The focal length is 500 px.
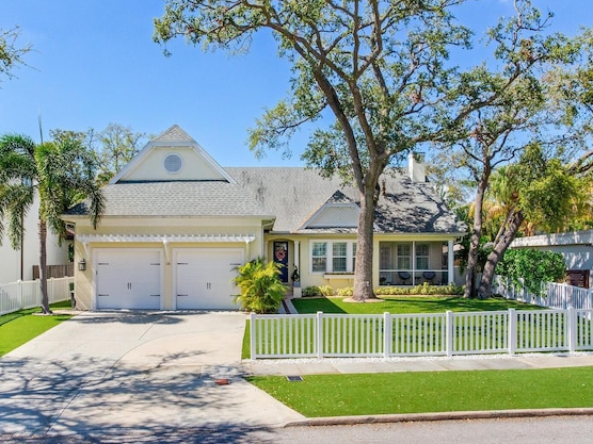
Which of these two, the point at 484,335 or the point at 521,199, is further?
the point at 521,199

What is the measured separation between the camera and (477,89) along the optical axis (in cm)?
1857

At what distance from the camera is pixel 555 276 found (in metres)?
19.9

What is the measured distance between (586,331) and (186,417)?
974 cm

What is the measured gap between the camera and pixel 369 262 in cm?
2029

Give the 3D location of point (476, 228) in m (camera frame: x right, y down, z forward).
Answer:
(8.12, 0.28, 22.72)

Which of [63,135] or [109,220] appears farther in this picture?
[63,135]

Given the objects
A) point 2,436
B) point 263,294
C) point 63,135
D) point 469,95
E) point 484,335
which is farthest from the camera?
point 63,135

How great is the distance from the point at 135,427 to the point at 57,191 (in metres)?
10.3

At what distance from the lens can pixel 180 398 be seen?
8573 millimetres

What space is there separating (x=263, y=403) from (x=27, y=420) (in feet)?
11.9

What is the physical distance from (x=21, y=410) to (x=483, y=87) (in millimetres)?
17466

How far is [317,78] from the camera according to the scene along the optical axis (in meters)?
19.2

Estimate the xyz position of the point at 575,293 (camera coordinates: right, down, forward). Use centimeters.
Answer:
(937, 239, 1701)

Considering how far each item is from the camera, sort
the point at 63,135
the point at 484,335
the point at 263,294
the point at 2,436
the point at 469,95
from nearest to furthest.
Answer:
the point at 2,436, the point at 484,335, the point at 263,294, the point at 469,95, the point at 63,135

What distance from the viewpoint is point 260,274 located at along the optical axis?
1573 centimetres

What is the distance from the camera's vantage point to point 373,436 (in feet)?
23.0

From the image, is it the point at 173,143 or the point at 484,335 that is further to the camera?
the point at 173,143

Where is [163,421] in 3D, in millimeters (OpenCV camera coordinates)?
(-2010, 3015, 7580)

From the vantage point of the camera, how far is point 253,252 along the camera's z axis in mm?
17831

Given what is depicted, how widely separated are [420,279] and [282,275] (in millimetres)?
6667

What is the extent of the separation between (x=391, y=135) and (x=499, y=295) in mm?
9779

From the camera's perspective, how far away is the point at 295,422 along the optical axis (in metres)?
7.42
